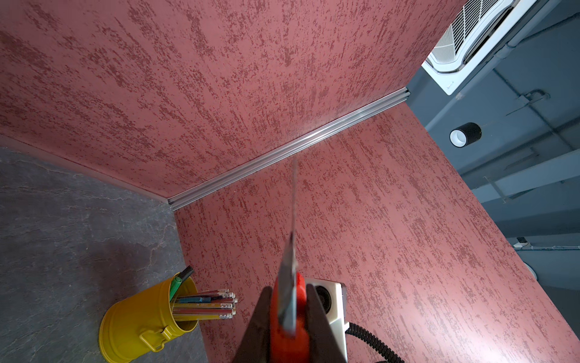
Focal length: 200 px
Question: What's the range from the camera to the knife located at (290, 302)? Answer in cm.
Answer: Depth: 6.5 cm.

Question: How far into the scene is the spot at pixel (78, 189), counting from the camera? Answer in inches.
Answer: That's 14.9 in.

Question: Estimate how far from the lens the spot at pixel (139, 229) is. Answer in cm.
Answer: 48.7 cm from the camera.

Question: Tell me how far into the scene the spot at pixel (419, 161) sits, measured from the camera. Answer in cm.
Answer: Around 71.6 cm.

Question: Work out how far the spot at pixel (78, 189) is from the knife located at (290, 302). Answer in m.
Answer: Roughly 0.500 m.

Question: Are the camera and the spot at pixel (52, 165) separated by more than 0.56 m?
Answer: No

